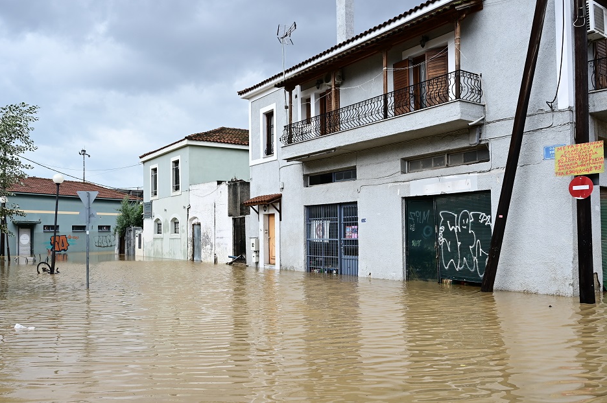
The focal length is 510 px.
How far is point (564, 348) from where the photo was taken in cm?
600

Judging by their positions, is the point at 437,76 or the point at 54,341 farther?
the point at 437,76

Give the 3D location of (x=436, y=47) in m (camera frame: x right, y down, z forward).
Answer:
(3.51, -4.06, 13.69)

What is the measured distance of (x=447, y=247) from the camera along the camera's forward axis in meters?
13.2

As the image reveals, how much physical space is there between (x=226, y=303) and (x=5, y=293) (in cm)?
570

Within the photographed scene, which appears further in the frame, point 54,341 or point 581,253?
point 581,253

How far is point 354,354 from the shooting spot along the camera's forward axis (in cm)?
590

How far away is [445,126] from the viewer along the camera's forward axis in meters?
12.5

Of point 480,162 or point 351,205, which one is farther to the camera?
point 351,205

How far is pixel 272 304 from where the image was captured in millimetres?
9952

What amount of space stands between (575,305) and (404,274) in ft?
17.6

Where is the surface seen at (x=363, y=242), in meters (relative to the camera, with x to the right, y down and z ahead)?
(1.83, 1.27, 15.71)

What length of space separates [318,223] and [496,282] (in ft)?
23.7

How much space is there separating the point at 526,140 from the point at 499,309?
14.2 ft

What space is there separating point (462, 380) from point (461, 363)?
2.13ft

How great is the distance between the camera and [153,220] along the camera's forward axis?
104 ft

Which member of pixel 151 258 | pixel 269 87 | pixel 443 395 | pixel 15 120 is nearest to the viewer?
pixel 443 395

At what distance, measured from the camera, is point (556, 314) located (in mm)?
8367

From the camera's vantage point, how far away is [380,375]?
4995 mm

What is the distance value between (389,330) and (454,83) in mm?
7150

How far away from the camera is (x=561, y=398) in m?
4.24

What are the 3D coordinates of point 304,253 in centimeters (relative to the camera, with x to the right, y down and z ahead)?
(3, 185, 1832)

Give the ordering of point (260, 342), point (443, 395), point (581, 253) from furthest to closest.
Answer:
point (581, 253)
point (260, 342)
point (443, 395)
